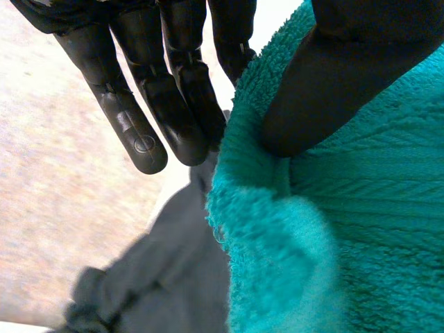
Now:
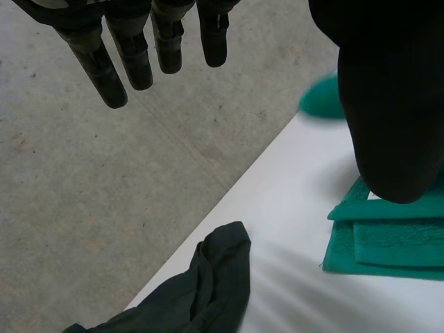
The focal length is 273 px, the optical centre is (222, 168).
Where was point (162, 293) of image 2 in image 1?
[168, 211]
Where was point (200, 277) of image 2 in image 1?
[202, 179]
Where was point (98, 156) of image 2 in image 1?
[42, 97]
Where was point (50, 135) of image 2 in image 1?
out of view
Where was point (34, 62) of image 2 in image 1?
out of view
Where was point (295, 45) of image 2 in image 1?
out of view
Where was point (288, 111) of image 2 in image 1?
out of view
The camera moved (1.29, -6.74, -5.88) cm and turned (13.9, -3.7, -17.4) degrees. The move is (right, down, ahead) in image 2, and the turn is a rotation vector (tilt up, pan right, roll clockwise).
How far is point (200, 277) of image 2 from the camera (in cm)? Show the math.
In image 1: (202, 179)
Lens distortion: small
Without the rotation = (202, 179) rotated by (-13.9, 3.7, 17.4) degrees = (206, 242)
Shift in y = 242 − 277 = -35 px
Pixels from centre = 242 − 168 = 74 px
Depth = (focal length × move down − pixels from centre × move ahead) / shift = (273 × (-6.74) − 74 × (-5.88)) / (-35) = (-1840.02 − (-435.12)) / (-35) = -1404.9 / (-35) = 40.1 cm
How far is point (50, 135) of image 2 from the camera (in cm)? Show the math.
In image 1: out of view, so can't triangulate
Depth ≈ 57.4 cm
